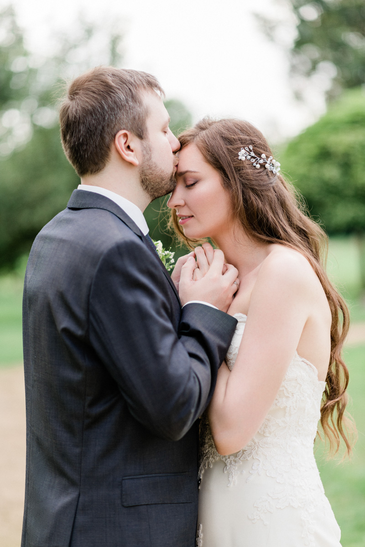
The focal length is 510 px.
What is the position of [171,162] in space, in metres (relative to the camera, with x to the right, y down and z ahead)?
(-0.05, -0.50, 2.30)

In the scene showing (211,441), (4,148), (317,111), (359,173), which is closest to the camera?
(211,441)

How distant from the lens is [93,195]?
2.01 meters

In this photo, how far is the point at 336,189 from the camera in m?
18.8

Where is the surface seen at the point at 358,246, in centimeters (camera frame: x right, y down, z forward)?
(731, -111, 2128)

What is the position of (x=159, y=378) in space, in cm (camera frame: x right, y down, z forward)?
(-8, 34, 166)

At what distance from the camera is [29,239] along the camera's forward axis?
26.7 meters

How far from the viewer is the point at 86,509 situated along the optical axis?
184 cm

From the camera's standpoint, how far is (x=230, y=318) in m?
2.06

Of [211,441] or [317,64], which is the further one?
[317,64]

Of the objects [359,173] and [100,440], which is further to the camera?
[359,173]

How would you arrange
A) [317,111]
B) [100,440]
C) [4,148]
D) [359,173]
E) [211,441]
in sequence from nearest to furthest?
[100,440] < [211,441] < [359,173] < [4,148] < [317,111]

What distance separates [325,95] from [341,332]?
97.0 feet

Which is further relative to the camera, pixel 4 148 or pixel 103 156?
pixel 4 148

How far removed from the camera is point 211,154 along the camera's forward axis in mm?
2611

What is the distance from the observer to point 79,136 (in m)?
2.07

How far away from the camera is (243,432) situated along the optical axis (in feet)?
6.83

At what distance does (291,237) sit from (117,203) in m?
1.01

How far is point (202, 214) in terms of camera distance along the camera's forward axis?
265 centimetres

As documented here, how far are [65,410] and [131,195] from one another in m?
0.89

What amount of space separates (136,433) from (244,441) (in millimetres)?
495

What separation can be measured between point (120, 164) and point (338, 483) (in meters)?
5.08

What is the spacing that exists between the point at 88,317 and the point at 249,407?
781mm
